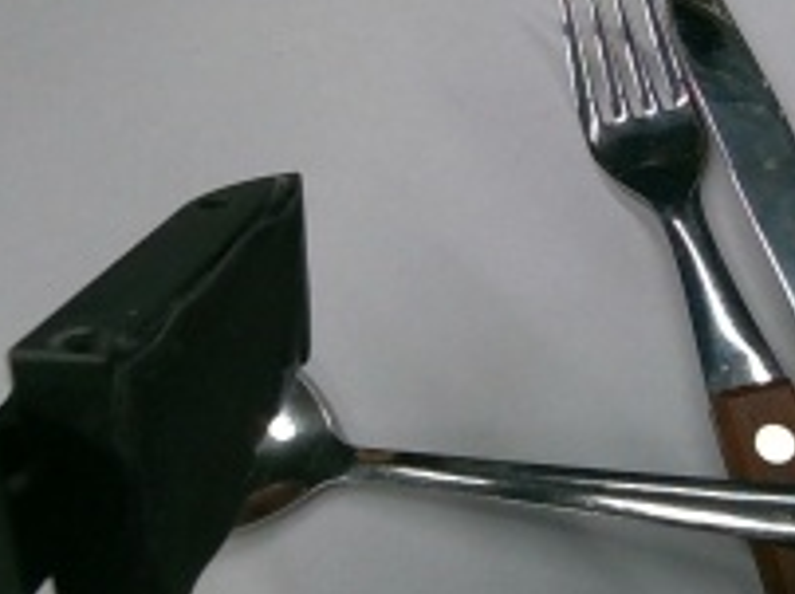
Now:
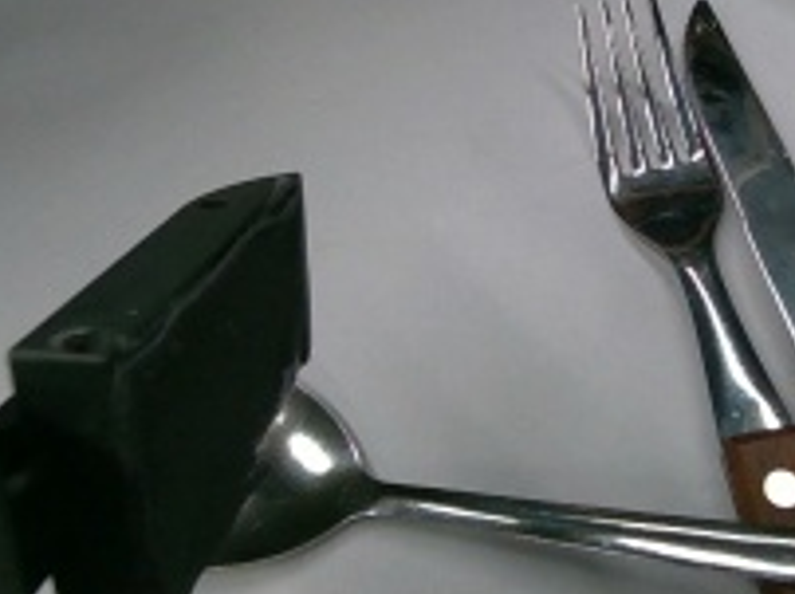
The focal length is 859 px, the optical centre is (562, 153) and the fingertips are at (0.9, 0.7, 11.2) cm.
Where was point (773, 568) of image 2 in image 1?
[764, 526]
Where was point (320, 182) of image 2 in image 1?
[289, 141]
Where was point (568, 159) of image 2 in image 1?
[546, 107]
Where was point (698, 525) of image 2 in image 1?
[686, 483]
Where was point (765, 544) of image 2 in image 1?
[756, 502]
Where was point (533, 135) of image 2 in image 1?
[508, 83]
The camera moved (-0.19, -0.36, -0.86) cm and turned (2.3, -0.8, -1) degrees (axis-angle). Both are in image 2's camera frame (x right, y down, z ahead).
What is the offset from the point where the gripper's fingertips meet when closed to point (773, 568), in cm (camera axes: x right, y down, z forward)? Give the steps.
In image 1: (764, 526)
Lens distortion: small
Without the rotation = (764, 526) rotated by (-2.3, 0.8, 1) degrees = (774, 573)
Disparity in y = 573 − 568 = 5 px, too small to triangulate
Depth by eye ≈ 12.2 cm
Right of the camera = (x − centre x) × depth / focal length = (773 − 562) × 12.2 / 859 = 3.0 cm
Down from the camera = (y − centre y) × depth / focal length = (568 − 153) × 12.2 / 859 = 5.9 cm
From the fingertips = (right, down, depth) − fingertips = (3.0, 5.9, 12.2) − (0.9, 0.7, 11.2) = (2.1, 5.2, 1.0) cm
Is that point where the fingertips would close? no
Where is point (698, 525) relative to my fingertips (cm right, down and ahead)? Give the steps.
In image 1: (686, 483)
Lens distortion: small
Without the rotation = (686, 483) rotated by (-2.3, 0.8, 1) degrees = (694, 526)
Disparity in x = 694 − 698 = -4 px, too small to triangulate
Depth by eye ≈ 12.8 cm
Right of the camera = (x − centre x) × depth / focal length = (698 − 562) × 12.8 / 859 = 2.0 cm
Down from the camera = (y − centre y) × depth / focal length = (525 − 153) × 12.8 / 859 = 5.5 cm
From the fingertips = (right, down, depth) − fingertips = (2.0, 5.5, 12.8) − (0.9, 0.7, 11.2) = (1.1, 4.8, 1.6) cm
Is that point where the fingertips would close? no
